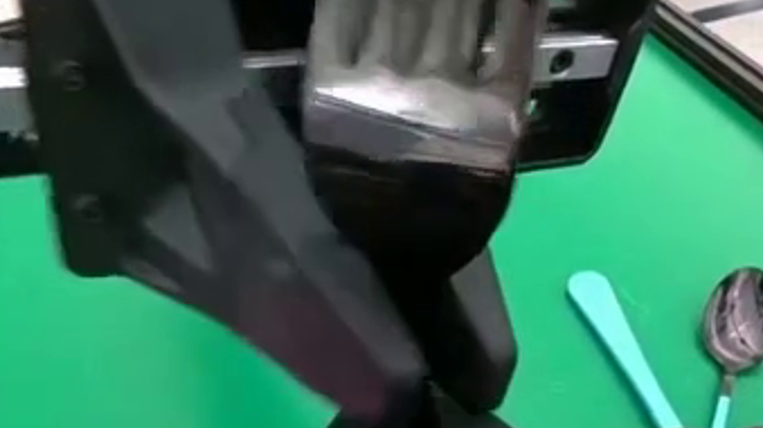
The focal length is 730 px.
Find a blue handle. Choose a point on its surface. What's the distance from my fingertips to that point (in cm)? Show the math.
Where the fingertips would meet: at (407, 403), depth ~ 10.9 cm
Blue handle: at (590, 291), depth ~ 37.8 cm
Forward = object depth - fingertip depth = 37.8 - 10.9 = 26.9 cm
Right of the fingertips ~ 12.2 cm
Down from the fingertips ~ -1.2 cm
Total distance = sqrt(forward**2 + right**2 + down**2) = sqrt(26.9**2 + 12.2**2 + (-1.2)**2) = 29.6 cm
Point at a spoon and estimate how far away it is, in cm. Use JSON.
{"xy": [741, 314], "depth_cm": 35.0}
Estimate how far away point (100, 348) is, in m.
0.379
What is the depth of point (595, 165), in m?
0.451
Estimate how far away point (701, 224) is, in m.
0.412
